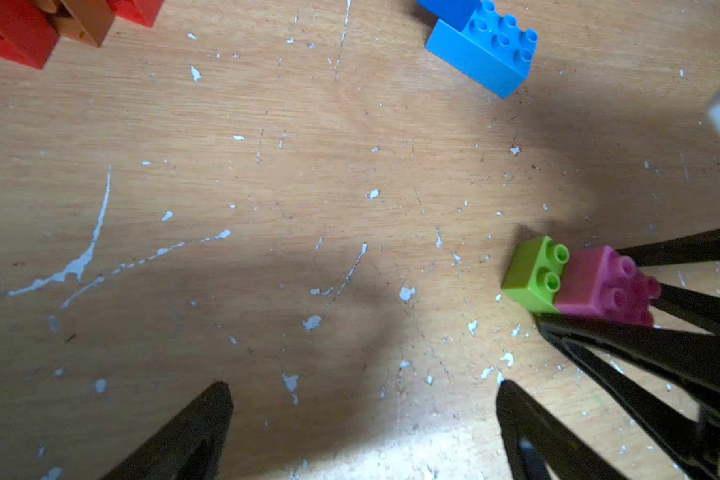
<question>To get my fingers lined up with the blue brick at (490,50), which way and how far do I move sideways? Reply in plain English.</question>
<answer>Seen from the wrist camera, the blue brick at (490,50) is offset from the fingertips by 7.9 cm to the right.</answer>
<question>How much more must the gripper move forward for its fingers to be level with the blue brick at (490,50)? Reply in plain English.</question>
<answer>The blue brick at (490,50) lies ahead of the gripper tips, along the gripper axis, by 13.0 cm.</answer>
